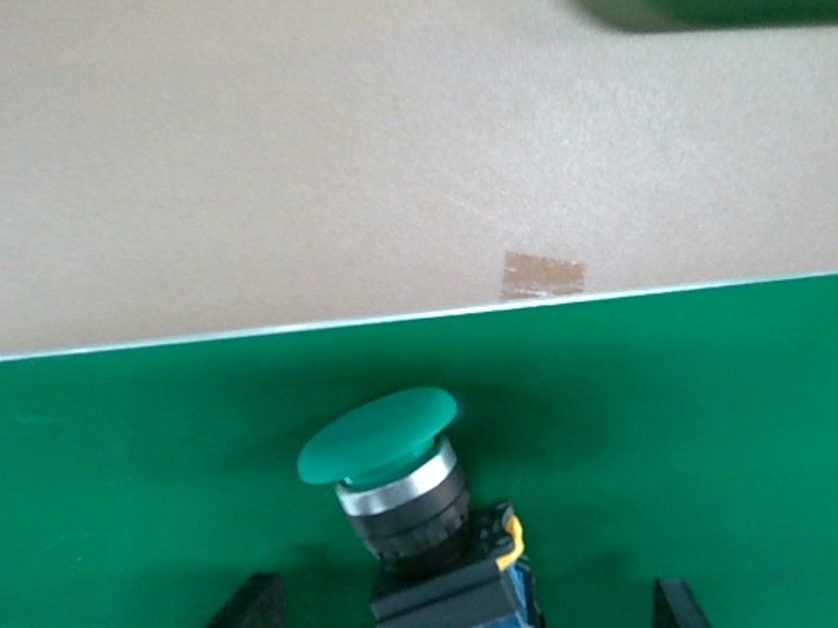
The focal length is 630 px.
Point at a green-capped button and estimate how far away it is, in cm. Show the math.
Pixel: (379, 440)
Endpoints: (300, 476), (457, 409)
Size in the image = √((457 - 300)² + (476 - 409)²) = 171 px
Physical size ≈ 4.3 cm
Distance = focal length · physical size / size in the image = 630 · 4.3 / 171 = 15.8 cm
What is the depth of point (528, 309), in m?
0.160
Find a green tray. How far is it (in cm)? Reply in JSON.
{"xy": [806, 448], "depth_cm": 16.5}
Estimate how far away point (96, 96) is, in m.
0.220
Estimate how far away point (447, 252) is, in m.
0.227
